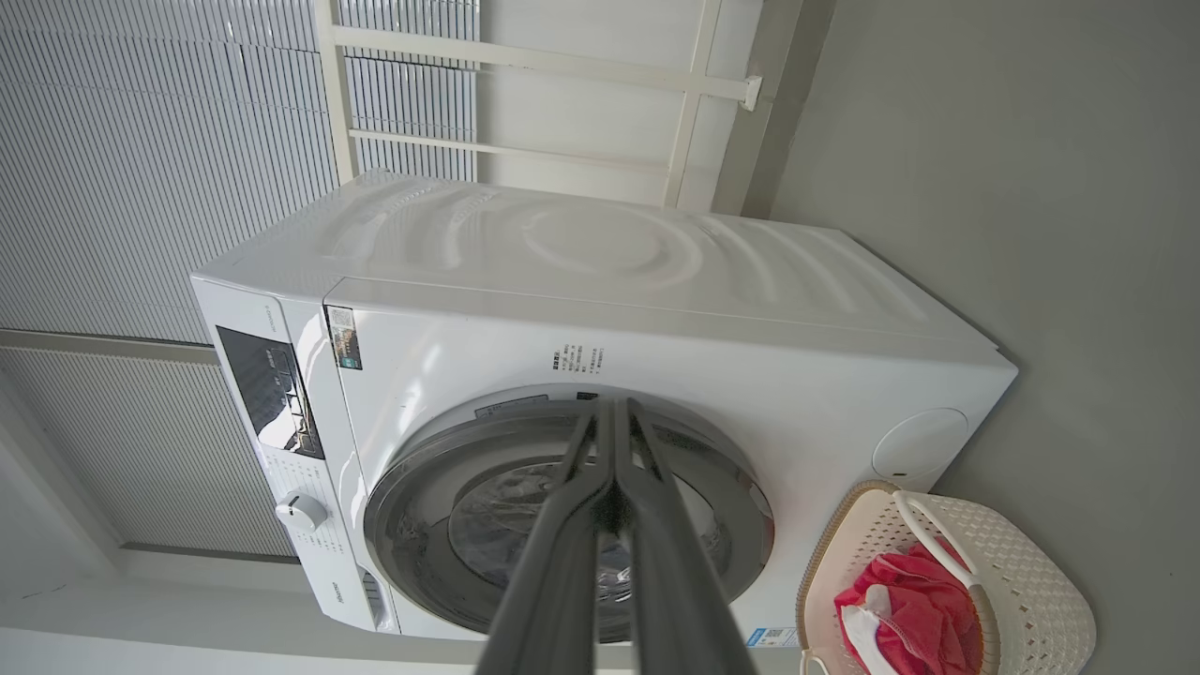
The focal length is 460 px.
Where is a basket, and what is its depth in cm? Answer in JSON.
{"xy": [1031, 606], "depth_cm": 35.7}
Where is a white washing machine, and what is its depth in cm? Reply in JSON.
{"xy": [439, 307], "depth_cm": 41.4}
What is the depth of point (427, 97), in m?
1.120
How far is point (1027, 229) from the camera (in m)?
0.454
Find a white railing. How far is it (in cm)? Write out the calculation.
Pixel: (689, 81)
Edges: (328, 103), (755, 103)
Size in pixels = 755 − 328 = 427 px
Actual size ≈ 97.8 cm
Distance from the camera = focal length × actual size ÷ size in pixels = 460 × 97.8 ÷ 427 = 105.4 cm
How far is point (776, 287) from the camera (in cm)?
53.9
